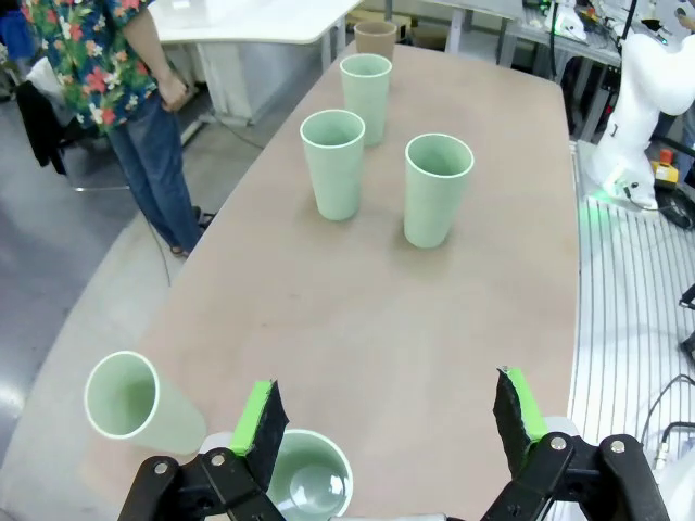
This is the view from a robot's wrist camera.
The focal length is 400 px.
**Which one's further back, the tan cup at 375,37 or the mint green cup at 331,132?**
tan cup

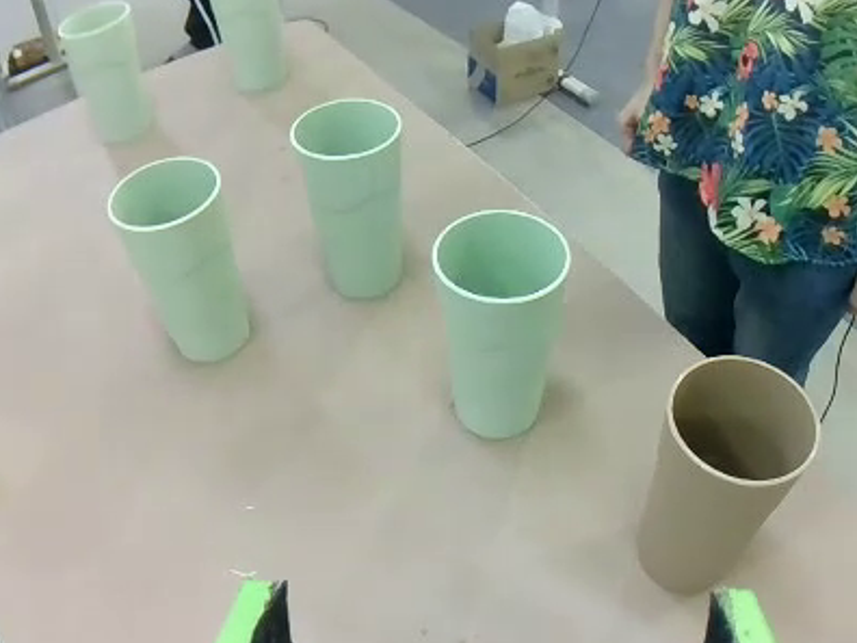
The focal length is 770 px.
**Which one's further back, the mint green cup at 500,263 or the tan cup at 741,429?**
mint green cup

